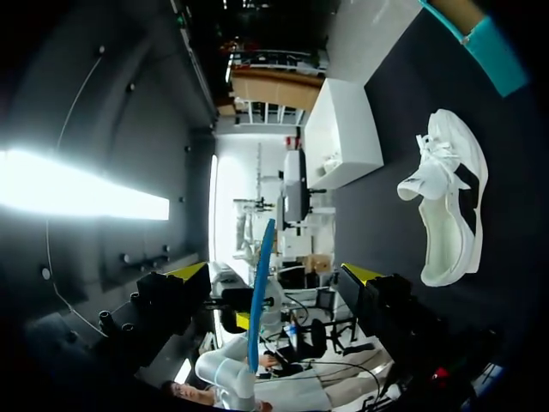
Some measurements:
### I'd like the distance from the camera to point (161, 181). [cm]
339.1cm.

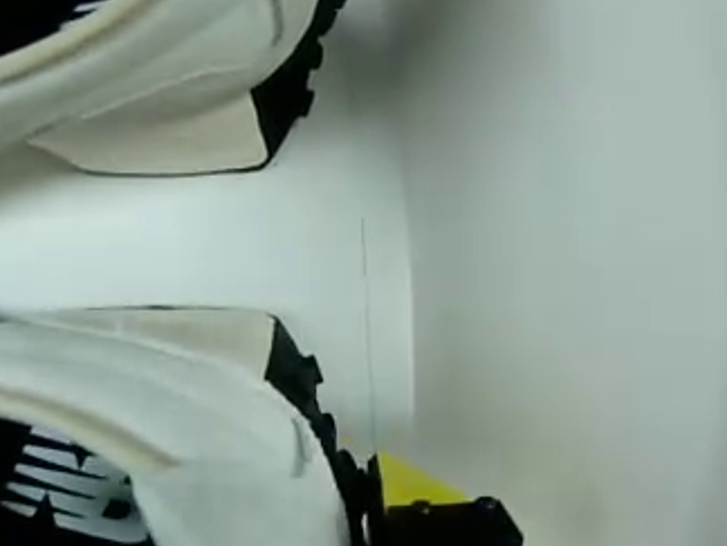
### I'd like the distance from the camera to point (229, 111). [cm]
12.8cm.

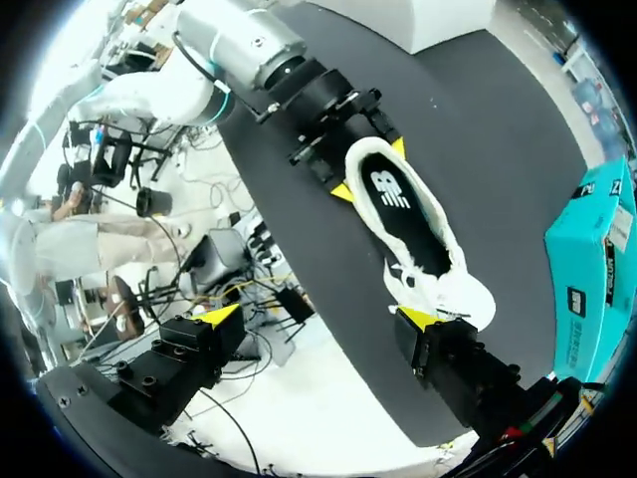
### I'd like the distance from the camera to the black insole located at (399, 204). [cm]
25.0cm.

